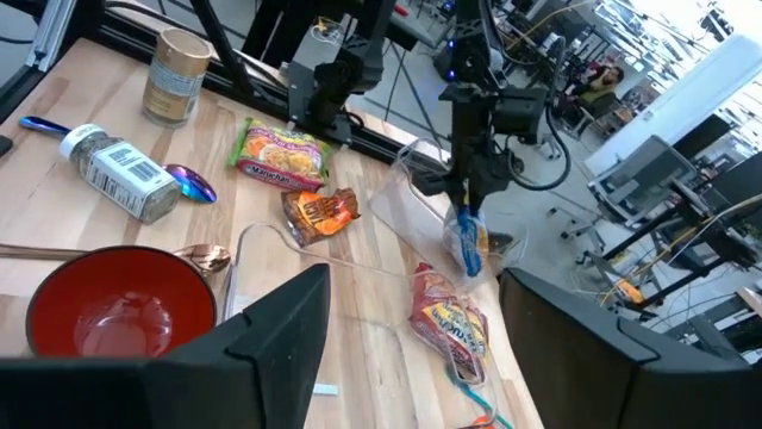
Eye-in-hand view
- Can you confirm whether the jar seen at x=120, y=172 is wider than 7 centimeters? (yes/no)
- No.
- Answer farther or closer: relative to the camera, which way must the packet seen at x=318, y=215 move to reach the jar?
- Closer.
- With respect to the jar seen at x=120, y=172, what is the relative position of the white cap seen at x=75, y=136 along the camera's left/right, up/down and forward/back axes?
- 4 centimeters to the left, 3 centimeters up and 0 centimeters back.
- Looking at the picture, is the packet down or up from the white cap seen at x=75, y=136? Just say which.
- Down.
- right or left: where does the packet have to go to get to the jar?
- Left.
